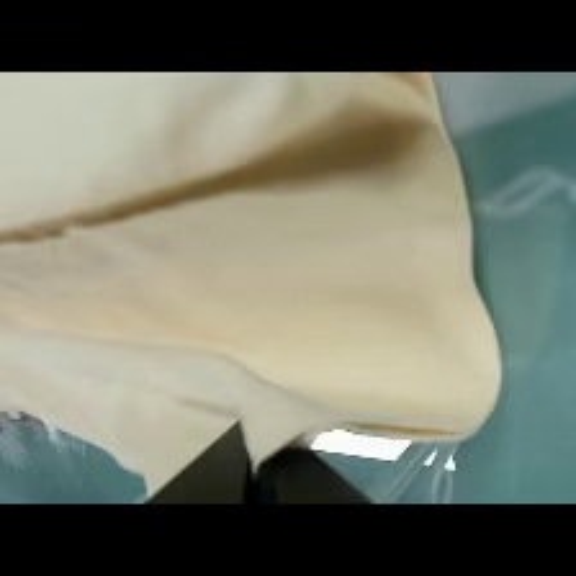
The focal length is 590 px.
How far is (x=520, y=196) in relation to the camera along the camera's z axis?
174mm

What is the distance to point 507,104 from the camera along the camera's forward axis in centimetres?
16.4

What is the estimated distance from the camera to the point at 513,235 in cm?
18.0

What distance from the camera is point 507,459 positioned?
21.4 centimetres

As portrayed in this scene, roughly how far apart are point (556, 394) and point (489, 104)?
0.095 meters

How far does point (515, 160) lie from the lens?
170 millimetres

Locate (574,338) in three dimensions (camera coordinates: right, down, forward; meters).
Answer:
(0.099, 0.006, 0.181)

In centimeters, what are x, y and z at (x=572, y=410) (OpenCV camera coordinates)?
(10.4, 2.9, 19.2)

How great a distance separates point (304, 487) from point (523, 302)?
9.9 centimetres

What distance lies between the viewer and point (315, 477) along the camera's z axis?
0.473ft

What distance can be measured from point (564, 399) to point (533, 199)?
0.067 meters

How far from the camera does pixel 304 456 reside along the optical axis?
15.8cm

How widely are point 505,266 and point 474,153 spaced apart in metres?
0.037

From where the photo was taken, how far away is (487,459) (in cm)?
22.0

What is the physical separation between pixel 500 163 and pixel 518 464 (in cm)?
10.8

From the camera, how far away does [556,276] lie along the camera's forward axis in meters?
0.177

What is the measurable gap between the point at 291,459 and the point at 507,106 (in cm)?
11.4

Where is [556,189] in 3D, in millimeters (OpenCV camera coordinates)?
(86, -37, 167)
